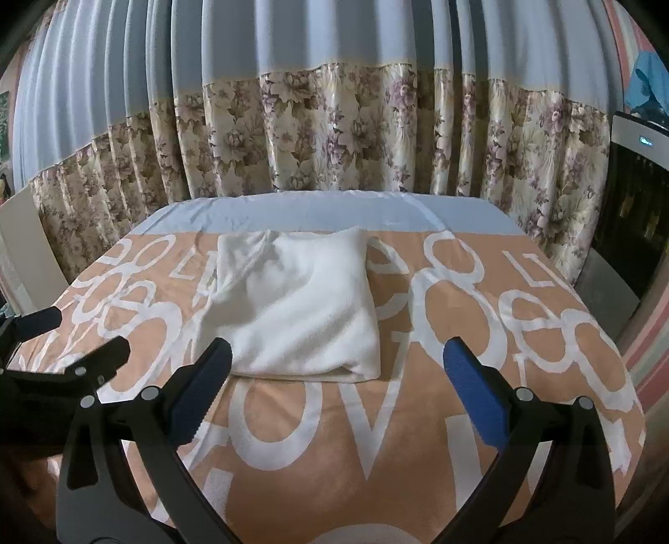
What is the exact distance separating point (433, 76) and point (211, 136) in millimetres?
781

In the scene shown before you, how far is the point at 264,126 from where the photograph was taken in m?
0.84

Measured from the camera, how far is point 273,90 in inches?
27.17

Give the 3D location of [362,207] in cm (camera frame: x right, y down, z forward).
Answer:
(6.5, -14.1, 59.3)

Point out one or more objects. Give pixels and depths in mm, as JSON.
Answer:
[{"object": "white garment", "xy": [293, 306], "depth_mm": 266}, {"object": "table", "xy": [418, 440], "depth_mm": 172}]

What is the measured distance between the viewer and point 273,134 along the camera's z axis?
778 mm

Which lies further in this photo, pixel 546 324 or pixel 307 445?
pixel 546 324

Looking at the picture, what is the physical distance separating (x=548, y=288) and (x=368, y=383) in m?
0.34

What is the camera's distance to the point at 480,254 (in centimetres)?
40.8

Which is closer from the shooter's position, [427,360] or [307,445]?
[307,445]

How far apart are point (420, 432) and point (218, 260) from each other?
0.921 ft

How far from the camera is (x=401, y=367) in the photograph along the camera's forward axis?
9.40 inches

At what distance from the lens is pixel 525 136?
620mm

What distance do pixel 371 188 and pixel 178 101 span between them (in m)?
0.82

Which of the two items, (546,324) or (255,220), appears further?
(255,220)

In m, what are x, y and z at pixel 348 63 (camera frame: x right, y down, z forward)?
(0.042, -0.626, 0.612)

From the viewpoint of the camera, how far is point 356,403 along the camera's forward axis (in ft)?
0.68

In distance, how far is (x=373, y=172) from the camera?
0.88 meters
